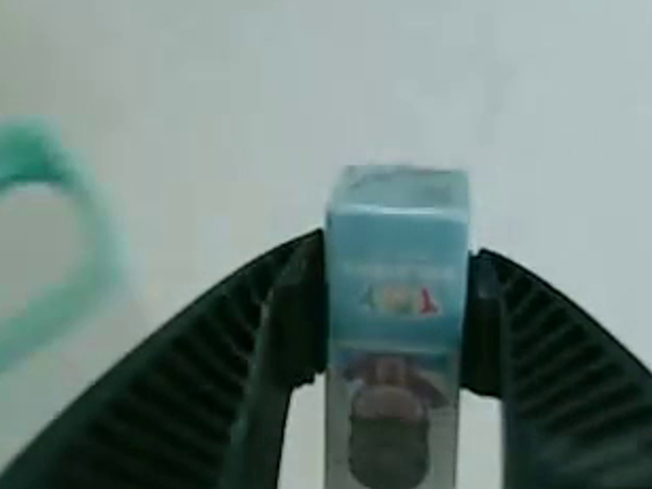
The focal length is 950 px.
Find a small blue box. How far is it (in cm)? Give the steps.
Pixel: (396, 337)
Opposite edges: (324, 393), (458, 393)
Apparent span = 458 - 324 = 134 px
True span ≈ 1.9 cm
Distance = focal length × true span / apparent span = 950 × 1.9 / 134 = 13.5 cm
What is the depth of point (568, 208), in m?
0.373
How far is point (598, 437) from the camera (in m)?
0.095
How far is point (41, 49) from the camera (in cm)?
35.3
